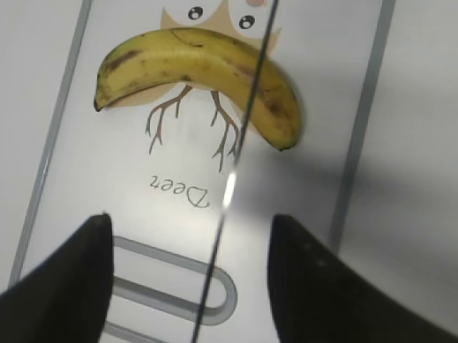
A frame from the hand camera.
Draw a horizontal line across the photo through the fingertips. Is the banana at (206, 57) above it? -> Yes.
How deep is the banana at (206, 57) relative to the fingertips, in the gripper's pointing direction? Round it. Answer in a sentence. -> The fingertips would draw even with the banana at (206, 57) after a forward move of 0.17 meters.
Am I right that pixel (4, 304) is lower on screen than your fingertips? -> Yes.
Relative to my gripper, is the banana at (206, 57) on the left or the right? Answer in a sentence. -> To reach the banana at (206, 57), the hand has to go right.
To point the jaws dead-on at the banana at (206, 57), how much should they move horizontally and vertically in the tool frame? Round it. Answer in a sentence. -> To line the gripper up with the banana at (206, 57) in its own frame, it should move 0.01 meters right and 0.02 meters up.
